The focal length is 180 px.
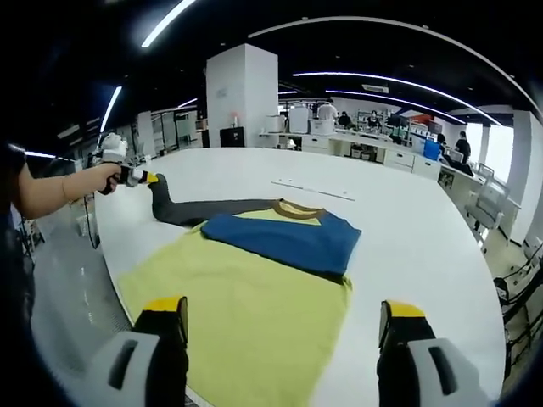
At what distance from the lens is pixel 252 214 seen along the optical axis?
1.406 ft

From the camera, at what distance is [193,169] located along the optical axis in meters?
0.868

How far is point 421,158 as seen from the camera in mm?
1623

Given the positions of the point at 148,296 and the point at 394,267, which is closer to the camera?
the point at 148,296

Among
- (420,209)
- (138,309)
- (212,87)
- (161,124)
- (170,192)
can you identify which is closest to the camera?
(138,309)

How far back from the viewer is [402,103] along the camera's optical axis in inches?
176.36

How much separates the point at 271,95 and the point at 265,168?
9.631 feet

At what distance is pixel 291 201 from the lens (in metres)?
0.497

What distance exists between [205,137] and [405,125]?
18.817 feet

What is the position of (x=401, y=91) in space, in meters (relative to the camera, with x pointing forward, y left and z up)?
(3.938, -4.216, 4.423)

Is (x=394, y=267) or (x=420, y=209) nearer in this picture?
(x=394, y=267)

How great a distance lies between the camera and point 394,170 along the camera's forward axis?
0.828m

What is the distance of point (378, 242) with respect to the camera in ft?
1.090

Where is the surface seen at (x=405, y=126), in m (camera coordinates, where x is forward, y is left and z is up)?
(4.091, -3.940, 2.894)

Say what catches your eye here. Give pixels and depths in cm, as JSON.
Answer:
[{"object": "table", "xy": [407, 230], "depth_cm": 36.2}, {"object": "strip", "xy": [336, 196], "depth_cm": 52.1}]

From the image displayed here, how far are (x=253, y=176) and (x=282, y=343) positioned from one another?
0.608 metres

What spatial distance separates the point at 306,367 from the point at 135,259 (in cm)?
38.5

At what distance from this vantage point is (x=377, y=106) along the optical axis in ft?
16.650
